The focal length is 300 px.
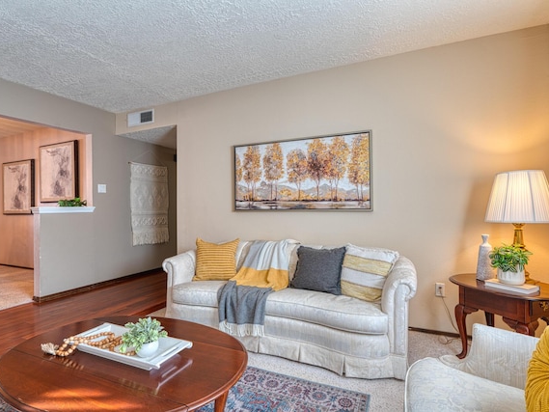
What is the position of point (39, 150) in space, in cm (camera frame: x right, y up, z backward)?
(-399, 95, -524)

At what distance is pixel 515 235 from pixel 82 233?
490 centimetres

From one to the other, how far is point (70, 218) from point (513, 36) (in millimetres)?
5217

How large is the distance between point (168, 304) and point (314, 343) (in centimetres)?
147

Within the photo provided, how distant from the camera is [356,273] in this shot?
243 cm

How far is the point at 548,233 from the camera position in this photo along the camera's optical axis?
2.33 meters

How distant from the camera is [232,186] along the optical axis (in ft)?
12.1

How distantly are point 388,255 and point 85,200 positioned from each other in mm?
4168

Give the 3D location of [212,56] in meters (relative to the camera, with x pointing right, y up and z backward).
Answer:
(-0.58, 1.42, -2.89)

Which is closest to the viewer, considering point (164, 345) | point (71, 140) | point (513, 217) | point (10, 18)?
point (164, 345)

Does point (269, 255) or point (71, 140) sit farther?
point (71, 140)

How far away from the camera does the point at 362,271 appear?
2417mm

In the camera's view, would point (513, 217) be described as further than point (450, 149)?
No

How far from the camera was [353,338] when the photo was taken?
2.04m

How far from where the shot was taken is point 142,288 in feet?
14.4

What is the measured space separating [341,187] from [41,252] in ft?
12.0

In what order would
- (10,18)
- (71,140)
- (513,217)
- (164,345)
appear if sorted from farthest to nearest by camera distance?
1. (71,140)
2. (10,18)
3. (513,217)
4. (164,345)

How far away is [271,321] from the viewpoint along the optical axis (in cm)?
236

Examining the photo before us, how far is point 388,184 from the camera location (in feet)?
9.42

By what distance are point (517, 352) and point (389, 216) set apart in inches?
66.2

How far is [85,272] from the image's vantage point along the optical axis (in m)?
4.29

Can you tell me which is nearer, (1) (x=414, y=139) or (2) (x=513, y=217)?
(2) (x=513, y=217)

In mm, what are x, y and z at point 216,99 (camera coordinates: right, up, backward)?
(-719, 1325, -3800)
